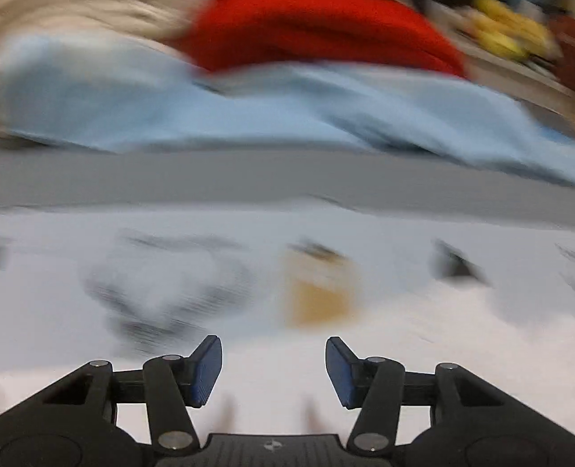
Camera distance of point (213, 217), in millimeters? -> That's 383 mm.
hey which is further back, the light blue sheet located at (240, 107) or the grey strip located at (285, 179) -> The light blue sheet, I'd say.
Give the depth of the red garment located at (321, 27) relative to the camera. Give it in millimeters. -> It's 489 mm away.
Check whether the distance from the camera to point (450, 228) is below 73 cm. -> yep
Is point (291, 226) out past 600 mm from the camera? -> nope
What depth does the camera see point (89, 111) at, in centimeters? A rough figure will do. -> About 49 cm.
